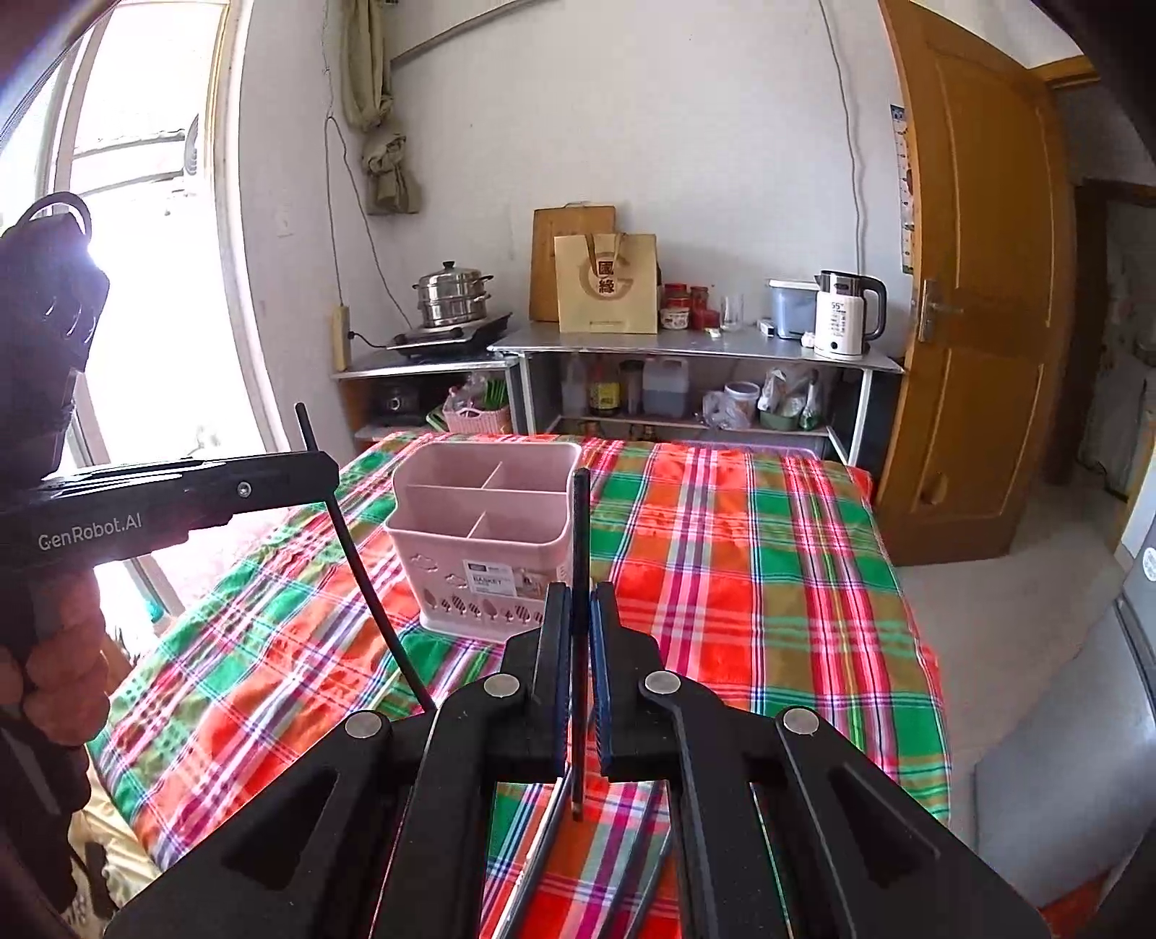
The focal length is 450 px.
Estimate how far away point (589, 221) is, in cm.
138.7
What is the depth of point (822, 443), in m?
1.401
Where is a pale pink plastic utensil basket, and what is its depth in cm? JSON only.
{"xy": [479, 526], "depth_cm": 33.7}
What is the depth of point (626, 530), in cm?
48.3
